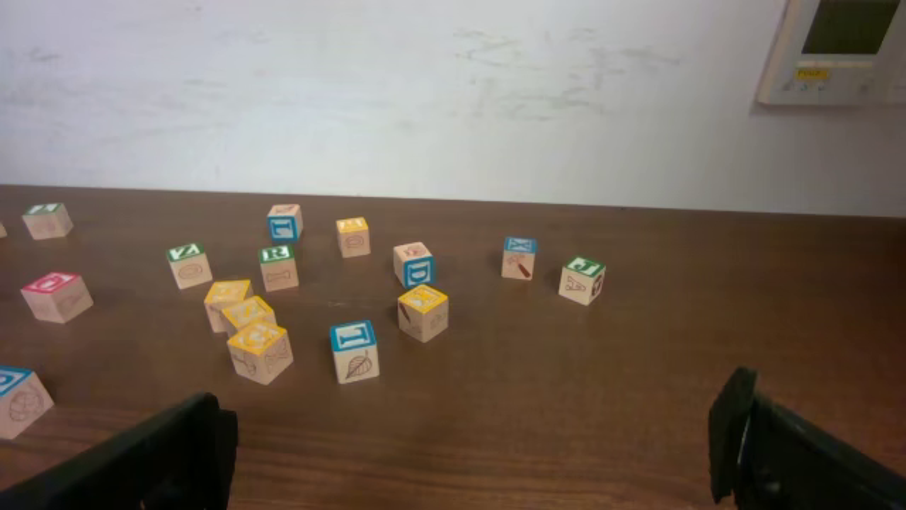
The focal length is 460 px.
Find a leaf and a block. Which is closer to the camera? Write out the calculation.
Leaf: pixel (360, 363), depth ≈ 32.9 cm
Block: pixel (58, 298), depth ≈ 38.0 cm
Comparison: 32.9 < 38.0
Closer: leaf
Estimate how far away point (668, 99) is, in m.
0.545
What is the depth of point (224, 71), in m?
0.563
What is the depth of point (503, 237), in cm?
53.6
